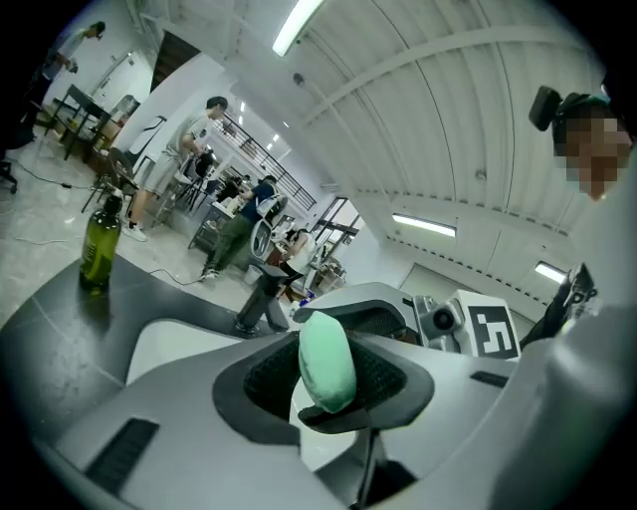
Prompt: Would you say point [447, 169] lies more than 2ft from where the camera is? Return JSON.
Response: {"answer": true}

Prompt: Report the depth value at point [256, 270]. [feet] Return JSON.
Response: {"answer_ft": 8.1}

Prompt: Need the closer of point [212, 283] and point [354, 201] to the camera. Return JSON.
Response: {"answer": "point [212, 283]"}

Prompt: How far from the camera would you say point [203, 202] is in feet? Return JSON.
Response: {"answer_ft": 9.3}

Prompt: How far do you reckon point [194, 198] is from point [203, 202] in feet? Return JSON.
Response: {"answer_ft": 1.6}

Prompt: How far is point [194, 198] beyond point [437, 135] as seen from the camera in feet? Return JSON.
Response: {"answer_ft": 4.0}

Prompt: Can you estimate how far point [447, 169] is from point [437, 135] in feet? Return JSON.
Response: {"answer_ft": 1.5}

